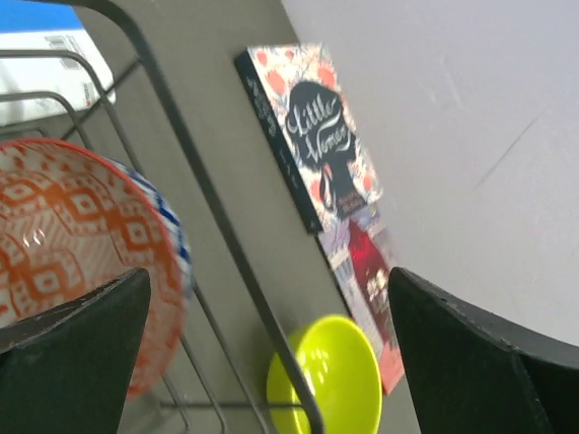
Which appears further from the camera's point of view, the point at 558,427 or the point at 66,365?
the point at 66,365

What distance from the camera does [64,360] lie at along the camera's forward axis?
0.284ft

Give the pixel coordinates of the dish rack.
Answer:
(220, 205)

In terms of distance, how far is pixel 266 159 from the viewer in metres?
0.40

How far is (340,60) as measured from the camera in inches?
20.94

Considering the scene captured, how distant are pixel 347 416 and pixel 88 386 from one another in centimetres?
29.0

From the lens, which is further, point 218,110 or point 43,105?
point 218,110

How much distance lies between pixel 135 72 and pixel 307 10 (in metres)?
0.31

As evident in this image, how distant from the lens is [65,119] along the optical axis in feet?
0.86

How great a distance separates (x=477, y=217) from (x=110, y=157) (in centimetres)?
43.0

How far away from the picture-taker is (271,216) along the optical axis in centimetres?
38.5

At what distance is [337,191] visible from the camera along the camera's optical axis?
1.438 feet

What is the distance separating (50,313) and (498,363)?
103 mm

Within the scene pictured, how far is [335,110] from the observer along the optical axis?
1.549 ft

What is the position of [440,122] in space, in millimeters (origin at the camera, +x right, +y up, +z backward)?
(185, 116, -491)

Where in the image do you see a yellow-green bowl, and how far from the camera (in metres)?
(335, 382), 0.349 metres

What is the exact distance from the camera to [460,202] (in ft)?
1.67

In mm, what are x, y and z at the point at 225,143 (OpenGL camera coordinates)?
(-59, 68, -367)

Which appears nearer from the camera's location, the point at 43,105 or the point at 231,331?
the point at 43,105

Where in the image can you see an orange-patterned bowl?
(46,240)
